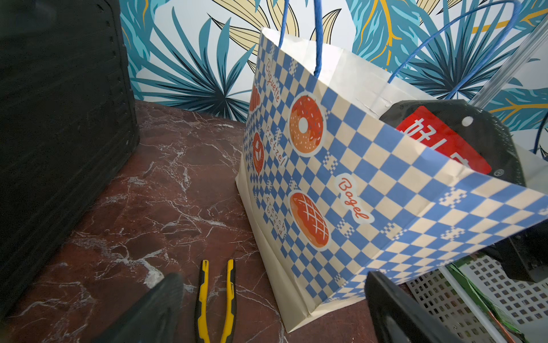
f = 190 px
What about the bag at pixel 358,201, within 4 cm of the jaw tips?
no
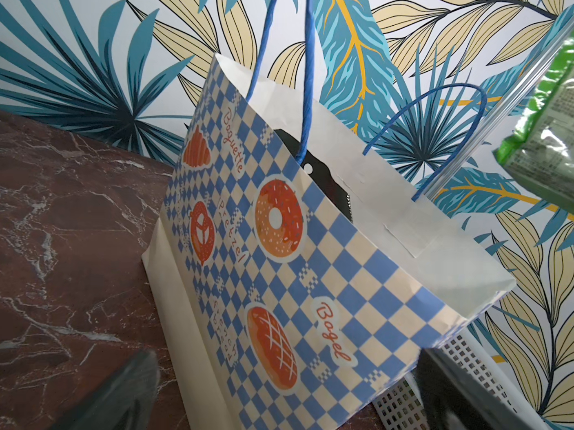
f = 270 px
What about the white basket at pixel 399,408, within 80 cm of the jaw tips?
yes
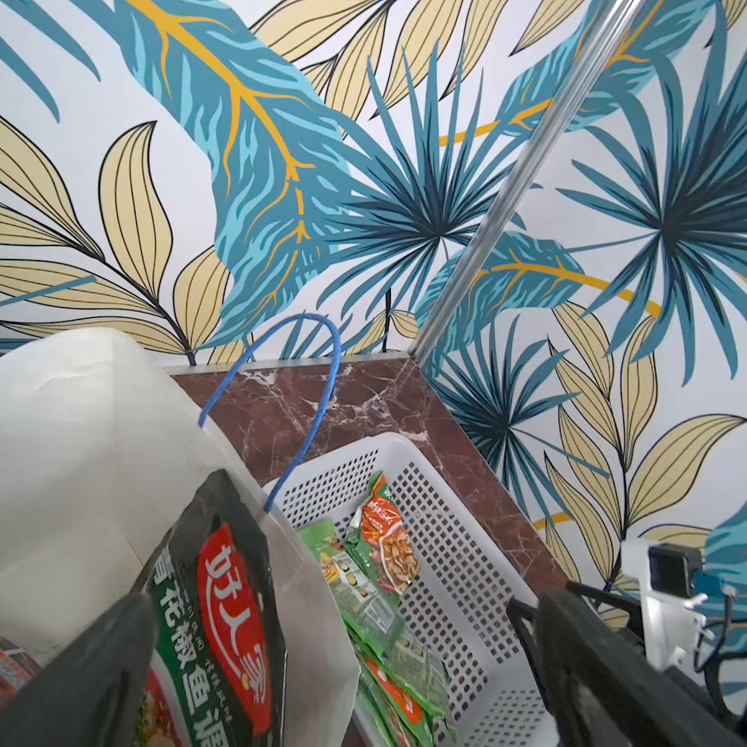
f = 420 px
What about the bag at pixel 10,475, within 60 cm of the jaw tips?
yes
